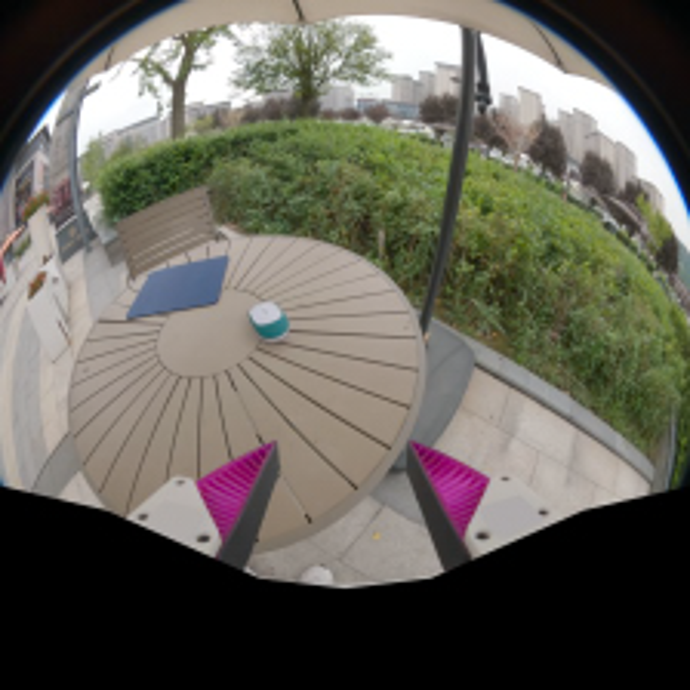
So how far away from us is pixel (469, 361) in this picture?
approx. 52.9 inches
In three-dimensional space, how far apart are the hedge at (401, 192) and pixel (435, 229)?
approx. 16.6 inches
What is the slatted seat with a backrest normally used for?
It is normally used for sitting on.
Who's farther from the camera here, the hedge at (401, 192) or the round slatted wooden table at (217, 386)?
the hedge
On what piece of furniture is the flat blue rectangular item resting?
On the round table
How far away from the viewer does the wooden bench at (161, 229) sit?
approx. 35.3 inches
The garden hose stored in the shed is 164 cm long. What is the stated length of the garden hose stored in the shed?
164 cm
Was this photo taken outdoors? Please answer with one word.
Yes
